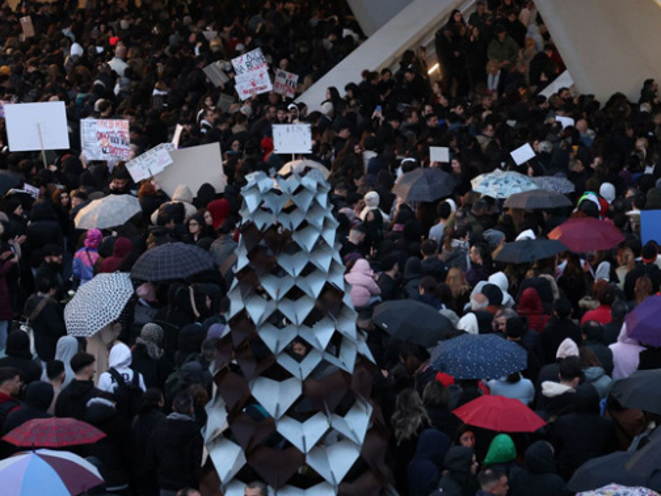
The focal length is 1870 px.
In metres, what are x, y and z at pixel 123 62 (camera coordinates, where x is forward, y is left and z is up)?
(27.15, 2.93, 2.65)

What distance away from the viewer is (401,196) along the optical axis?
17.4m

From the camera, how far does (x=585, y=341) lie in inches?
466

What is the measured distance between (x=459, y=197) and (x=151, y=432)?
24.3 ft

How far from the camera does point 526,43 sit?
2772 centimetres

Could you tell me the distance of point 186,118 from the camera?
2409 centimetres

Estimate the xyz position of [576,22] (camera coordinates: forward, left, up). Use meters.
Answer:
(25.48, -3.36, 3.09)

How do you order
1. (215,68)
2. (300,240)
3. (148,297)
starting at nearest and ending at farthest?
(300,240), (148,297), (215,68)

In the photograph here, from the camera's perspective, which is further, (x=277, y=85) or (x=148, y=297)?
(x=277, y=85)

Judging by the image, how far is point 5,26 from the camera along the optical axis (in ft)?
96.4

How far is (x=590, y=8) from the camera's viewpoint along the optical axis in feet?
83.7

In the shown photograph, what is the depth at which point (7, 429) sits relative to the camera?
11.3 metres

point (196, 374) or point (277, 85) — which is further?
point (277, 85)

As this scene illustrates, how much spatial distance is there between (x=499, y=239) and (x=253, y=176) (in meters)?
5.20

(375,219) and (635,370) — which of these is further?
(375,219)

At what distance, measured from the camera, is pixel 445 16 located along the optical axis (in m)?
29.4

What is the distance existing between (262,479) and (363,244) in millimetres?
5136

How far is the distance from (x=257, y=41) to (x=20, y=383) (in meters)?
18.8

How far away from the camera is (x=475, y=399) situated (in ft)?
34.2

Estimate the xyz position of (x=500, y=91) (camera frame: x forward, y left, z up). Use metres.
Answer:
(24.66, -2.24, 2.07)

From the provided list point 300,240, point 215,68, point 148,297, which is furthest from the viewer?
point 215,68

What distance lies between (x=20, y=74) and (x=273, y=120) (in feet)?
14.3

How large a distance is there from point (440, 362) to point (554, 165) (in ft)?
26.6
